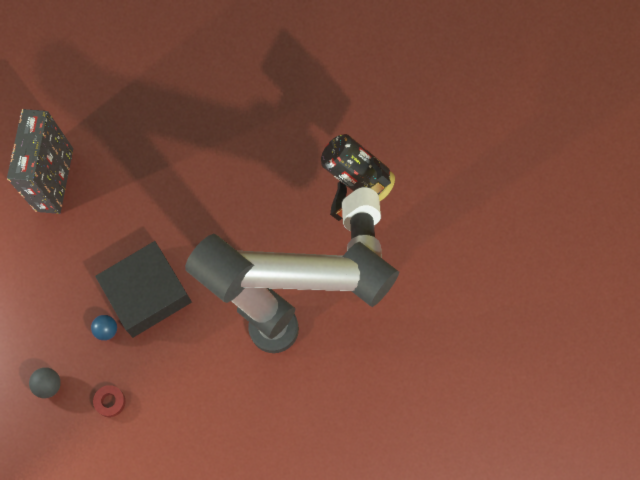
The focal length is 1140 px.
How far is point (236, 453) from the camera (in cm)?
242.6
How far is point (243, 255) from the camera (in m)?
1.954
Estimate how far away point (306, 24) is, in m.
2.749
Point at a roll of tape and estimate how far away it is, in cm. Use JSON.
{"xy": [115, 407], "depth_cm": 245.7}
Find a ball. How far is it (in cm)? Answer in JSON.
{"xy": [104, 327], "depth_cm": 247.9}
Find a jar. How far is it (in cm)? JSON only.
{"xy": [353, 164], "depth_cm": 222.3}
